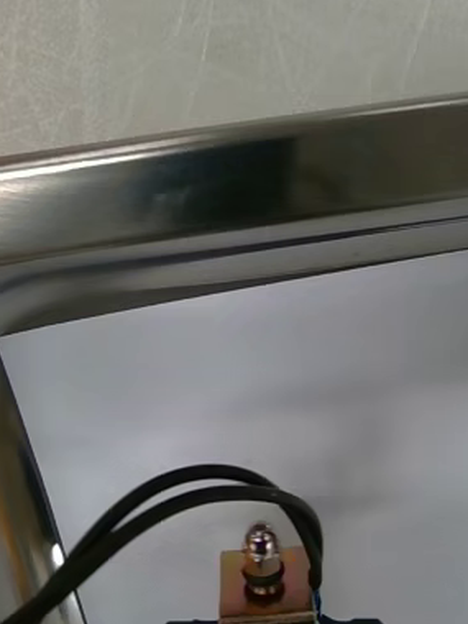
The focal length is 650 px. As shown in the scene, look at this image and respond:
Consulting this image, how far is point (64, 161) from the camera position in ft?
0.25

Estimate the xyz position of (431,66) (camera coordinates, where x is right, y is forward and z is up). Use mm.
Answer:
(31, 102, 39)

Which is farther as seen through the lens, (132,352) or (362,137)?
(132,352)

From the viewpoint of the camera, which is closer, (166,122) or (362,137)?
(362,137)

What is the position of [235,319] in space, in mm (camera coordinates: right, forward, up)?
(0, 109, -1)

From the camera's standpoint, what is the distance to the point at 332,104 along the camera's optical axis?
103mm

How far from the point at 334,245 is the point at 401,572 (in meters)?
0.07

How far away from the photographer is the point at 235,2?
9.9 centimetres

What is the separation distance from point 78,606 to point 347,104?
102mm

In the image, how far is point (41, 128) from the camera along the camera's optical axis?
102 millimetres

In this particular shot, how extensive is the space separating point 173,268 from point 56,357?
2.5 centimetres

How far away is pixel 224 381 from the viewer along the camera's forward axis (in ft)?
0.37

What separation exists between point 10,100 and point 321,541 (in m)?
0.09

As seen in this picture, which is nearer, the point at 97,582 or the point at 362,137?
the point at 362,137

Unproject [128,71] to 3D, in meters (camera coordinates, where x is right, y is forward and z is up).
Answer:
(-0.016, 0.101, 0.037)

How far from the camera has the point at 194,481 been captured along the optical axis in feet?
0.38

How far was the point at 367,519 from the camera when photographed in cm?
12.0

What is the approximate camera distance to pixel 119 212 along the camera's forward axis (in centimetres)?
7.6

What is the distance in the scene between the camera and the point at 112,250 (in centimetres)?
7.9

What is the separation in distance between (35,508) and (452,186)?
8.7cm

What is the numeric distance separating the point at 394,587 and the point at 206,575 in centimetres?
3.8
